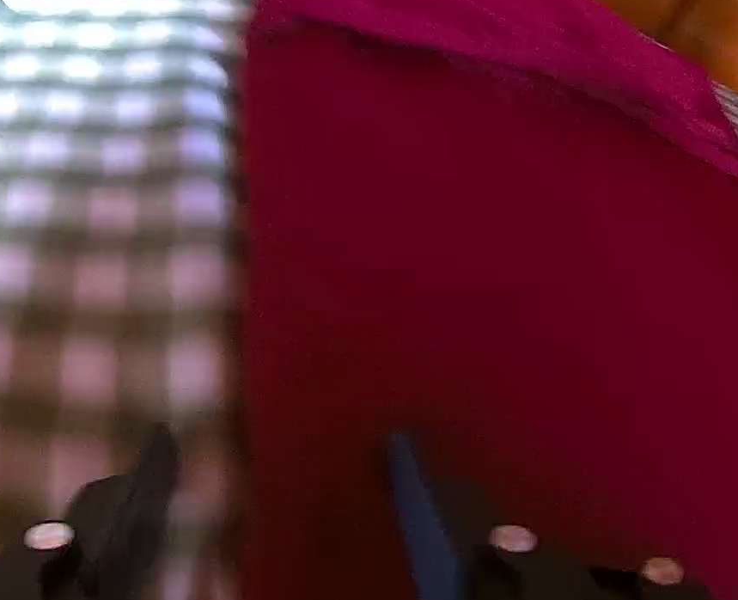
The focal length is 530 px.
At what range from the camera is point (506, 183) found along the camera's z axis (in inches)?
8.25

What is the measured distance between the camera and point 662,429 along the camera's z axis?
0.165m

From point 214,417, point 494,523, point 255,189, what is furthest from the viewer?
point 255,189

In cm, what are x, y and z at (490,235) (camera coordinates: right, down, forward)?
(4.4, -2.3, 18.9)

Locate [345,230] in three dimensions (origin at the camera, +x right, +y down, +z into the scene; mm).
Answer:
(-7, -22, 169)

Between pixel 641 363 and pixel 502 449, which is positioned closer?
pixel 502 449

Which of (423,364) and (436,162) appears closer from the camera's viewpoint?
(423,364)

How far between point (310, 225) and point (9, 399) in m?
0.103

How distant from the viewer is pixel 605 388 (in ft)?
0.546

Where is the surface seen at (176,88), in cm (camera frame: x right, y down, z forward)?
(-7.2, -8.4, 18.6)

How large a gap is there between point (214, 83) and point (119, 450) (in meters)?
0.147

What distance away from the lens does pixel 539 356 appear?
0.540 feet

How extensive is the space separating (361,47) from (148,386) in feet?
0.633

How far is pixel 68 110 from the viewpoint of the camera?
16.5 cm

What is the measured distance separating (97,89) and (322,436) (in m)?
0.156

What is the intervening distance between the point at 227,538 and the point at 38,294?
8.3cm

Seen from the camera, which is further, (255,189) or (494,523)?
(255,189)

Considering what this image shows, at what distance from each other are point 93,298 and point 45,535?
7.7cm

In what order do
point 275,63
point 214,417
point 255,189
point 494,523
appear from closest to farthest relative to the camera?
point 494,523
point 214,417
point 255,189
point 275,63

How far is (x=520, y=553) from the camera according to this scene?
3.06 inches

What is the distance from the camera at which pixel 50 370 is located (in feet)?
0.377

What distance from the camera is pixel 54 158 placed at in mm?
150

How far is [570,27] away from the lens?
28.9cm
